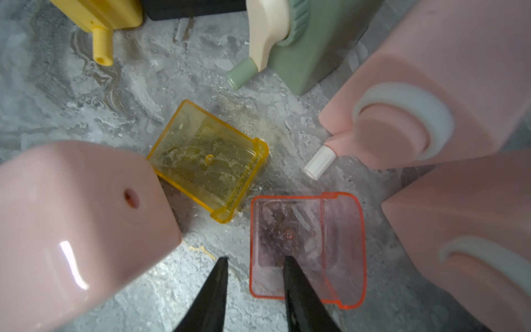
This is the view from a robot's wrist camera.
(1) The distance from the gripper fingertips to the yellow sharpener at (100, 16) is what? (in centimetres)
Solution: 17.4 centimeters.
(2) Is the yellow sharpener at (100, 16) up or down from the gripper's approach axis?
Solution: Up.
